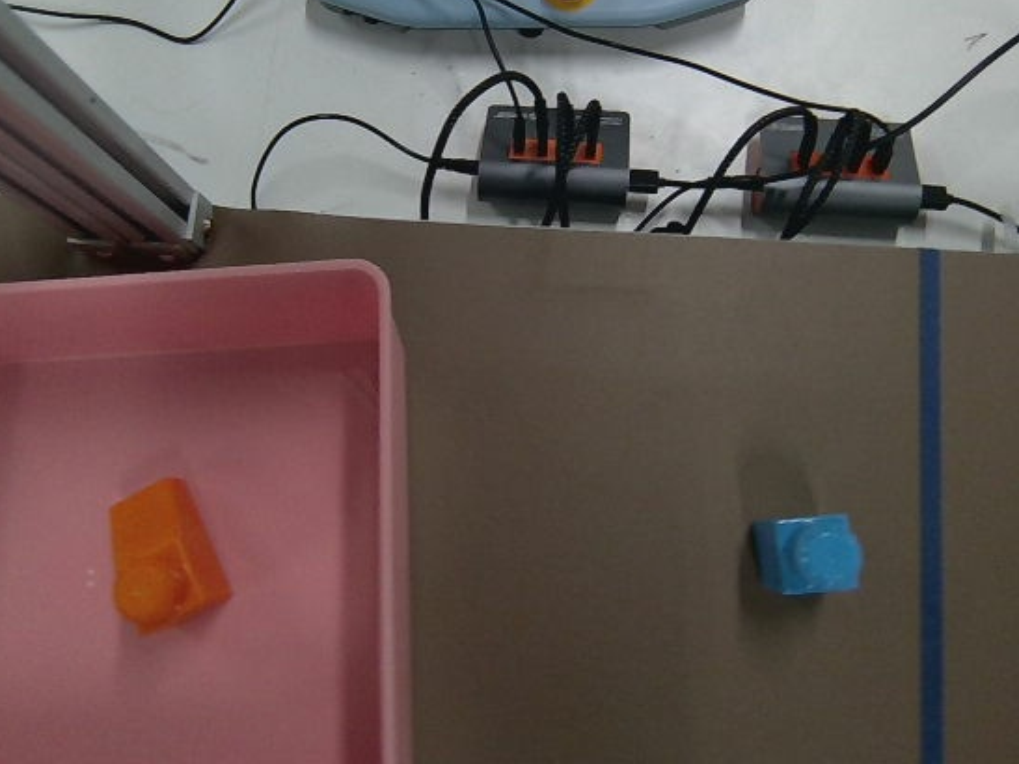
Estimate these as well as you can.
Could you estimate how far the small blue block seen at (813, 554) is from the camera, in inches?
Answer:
13.8 in
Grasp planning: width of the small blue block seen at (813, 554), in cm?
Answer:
3.0 cm
